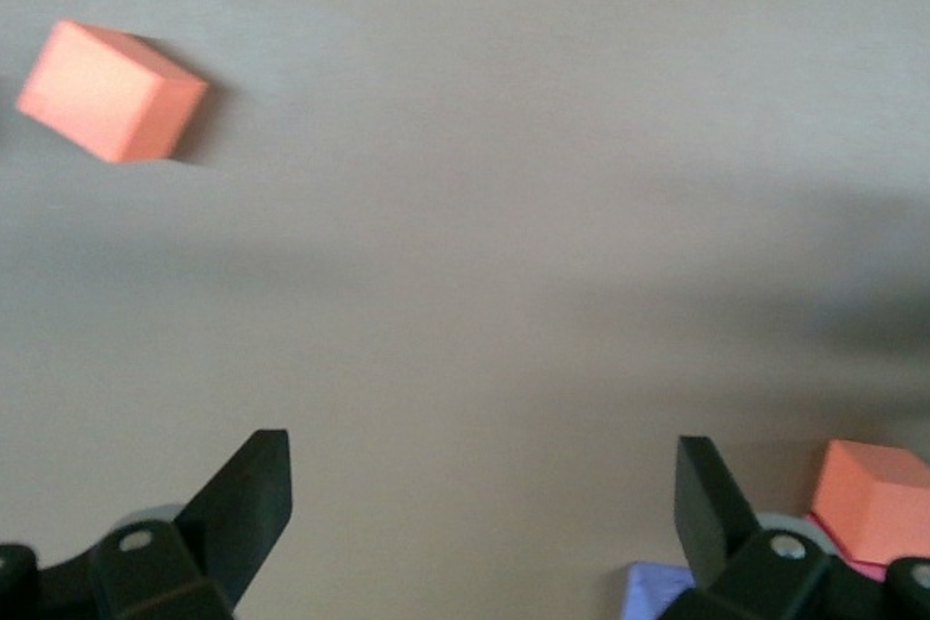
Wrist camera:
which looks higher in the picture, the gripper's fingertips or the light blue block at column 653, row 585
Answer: the gripper's fingertips
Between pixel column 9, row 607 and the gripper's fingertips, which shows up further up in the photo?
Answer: the gripper's fingertips
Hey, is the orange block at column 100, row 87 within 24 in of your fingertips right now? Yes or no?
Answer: yes
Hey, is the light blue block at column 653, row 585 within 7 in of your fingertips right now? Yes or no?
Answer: no
